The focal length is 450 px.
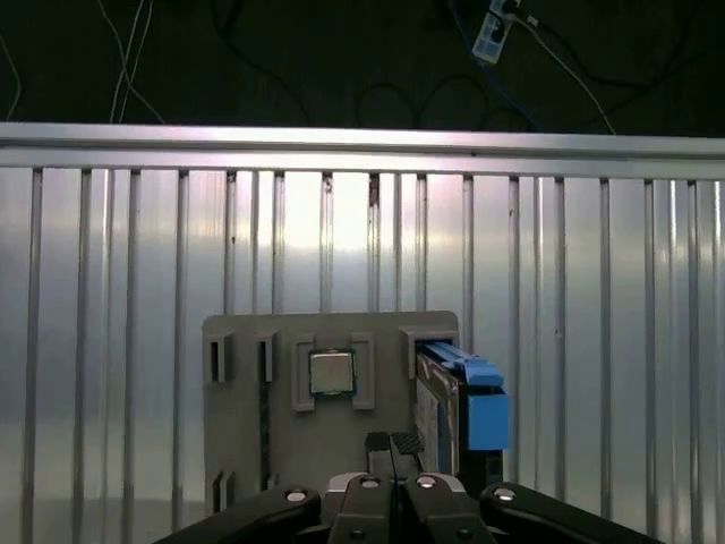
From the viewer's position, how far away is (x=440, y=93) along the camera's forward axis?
122.1cm

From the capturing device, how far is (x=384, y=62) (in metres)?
1.218

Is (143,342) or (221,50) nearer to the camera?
(143,342)

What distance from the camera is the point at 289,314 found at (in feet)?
1.195

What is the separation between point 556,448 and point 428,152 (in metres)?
0.275

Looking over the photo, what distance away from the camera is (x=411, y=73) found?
122.0cm

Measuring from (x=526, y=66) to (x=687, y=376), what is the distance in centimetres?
109.8

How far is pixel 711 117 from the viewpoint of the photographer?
125.4 centimetres

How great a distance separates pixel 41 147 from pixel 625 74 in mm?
1417

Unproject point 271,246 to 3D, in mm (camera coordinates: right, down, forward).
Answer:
(-74, -27, 374)

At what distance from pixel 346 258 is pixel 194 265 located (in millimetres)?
126

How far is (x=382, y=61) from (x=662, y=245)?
40.32 inches

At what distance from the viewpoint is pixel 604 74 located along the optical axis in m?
1.244

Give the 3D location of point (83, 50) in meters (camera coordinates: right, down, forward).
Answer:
(-0.752, -0.619, 1.202)

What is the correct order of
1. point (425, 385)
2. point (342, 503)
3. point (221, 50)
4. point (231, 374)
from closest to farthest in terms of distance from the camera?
point (342, 503) → point (425, 385) → point (231, 374) → point (221, 50)

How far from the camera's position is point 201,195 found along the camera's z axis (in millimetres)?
374

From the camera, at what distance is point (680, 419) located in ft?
1.250

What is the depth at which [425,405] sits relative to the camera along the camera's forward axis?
0.299 meters

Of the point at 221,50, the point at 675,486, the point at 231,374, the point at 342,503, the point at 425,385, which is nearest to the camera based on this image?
the point at 342,503

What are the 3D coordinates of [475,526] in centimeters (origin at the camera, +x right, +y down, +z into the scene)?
(2.4, 5.2, 9.3)

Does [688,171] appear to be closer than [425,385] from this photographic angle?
No

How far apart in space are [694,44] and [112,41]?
1.621 m

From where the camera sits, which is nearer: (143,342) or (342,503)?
(342,503)
